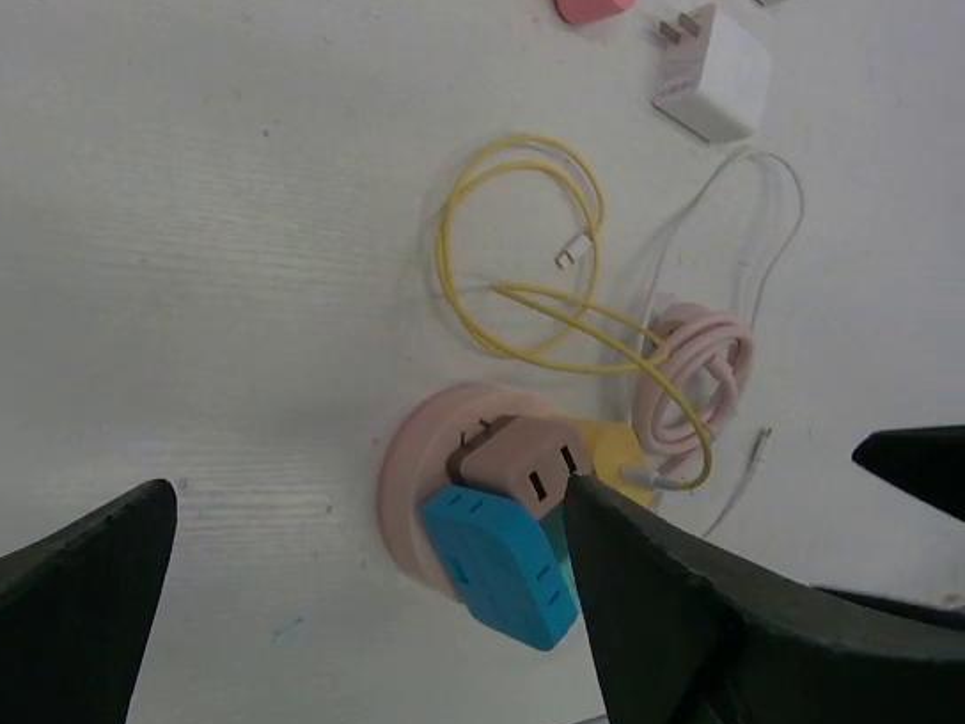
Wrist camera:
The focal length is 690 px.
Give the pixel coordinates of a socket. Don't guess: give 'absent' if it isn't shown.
(x=424, y=471)

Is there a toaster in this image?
no

